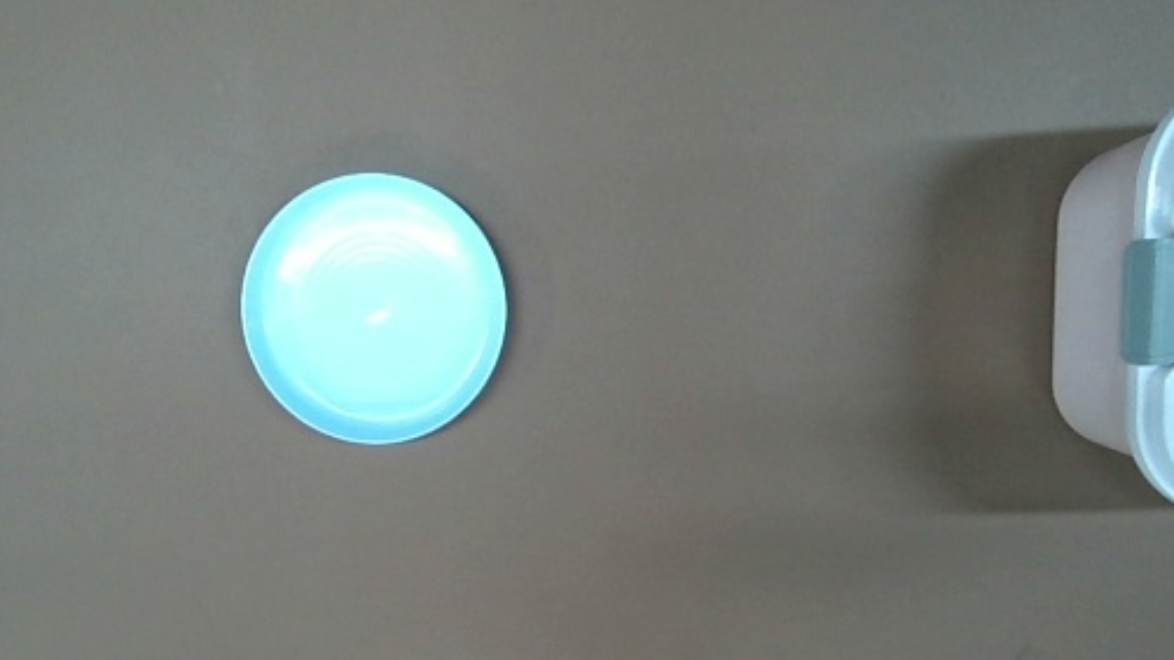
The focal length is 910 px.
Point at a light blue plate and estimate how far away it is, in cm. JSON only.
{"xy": [375, 296], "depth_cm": 63.6}
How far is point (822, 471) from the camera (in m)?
0.639
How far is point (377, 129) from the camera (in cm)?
62.5
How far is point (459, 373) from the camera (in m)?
0.639
